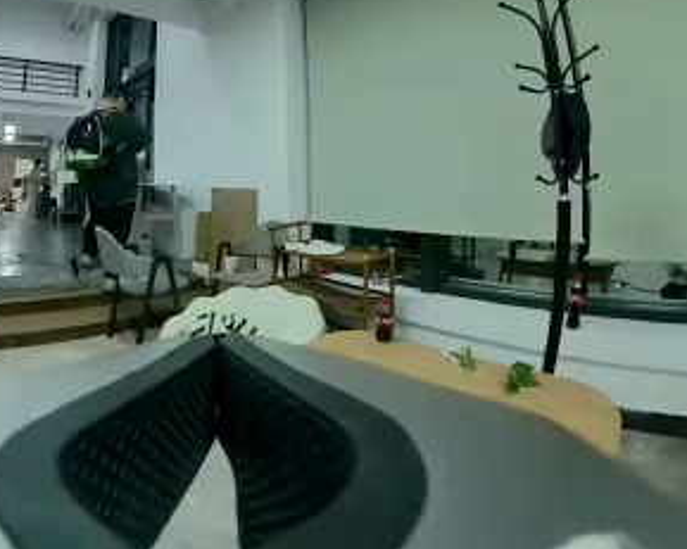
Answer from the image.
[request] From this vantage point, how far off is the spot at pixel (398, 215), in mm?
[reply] 2249 mm.
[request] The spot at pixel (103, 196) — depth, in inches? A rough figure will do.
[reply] 85 in.
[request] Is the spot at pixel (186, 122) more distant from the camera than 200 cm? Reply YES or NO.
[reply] YES.
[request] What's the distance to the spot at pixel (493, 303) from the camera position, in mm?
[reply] 2127 mm.
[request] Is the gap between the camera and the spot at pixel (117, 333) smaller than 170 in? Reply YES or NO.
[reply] YES.
